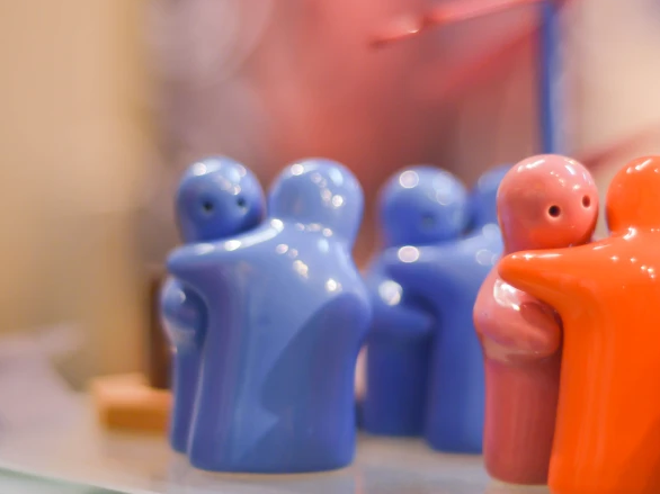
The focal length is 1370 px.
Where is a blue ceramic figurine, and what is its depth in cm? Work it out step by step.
Position in the image: (282, 331)
Edges: (259, 470), (309, 160)
Span in pixels = √((309 - 259)² + (470 - 160)²) = 314 px
Real span ≈ 9.5 cm
Depth = focal length · real span / span in pixels = 1370 · 9.5 / 314 = 41.4 cm
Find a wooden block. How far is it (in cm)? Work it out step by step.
Position in the image: (131, 404)
Edges: (90, 391), (169, 416)
Span in pixels = √((169 - 90)² + (416 - 391)²) = 83 px
Real span ≈ 3.0 cm
Depth = focal length · real span / span in pixels = 1370 · 3.0 / 83 = 49.5 cm
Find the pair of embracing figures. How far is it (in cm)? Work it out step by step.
Position in the image: (567, 331)
Edges: (506, 479), (641, 159)
Span in pixels = √((641 - 506)² + (479 - 159)²) = 347 px
Real span ≈ 9.5 cm
Depth = focal length · real span / span in pixels = 1370 · 9.5 / 347 = 37.5 cm
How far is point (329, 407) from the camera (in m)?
0.42
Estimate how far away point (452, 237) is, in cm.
45.2
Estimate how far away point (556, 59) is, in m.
0.51
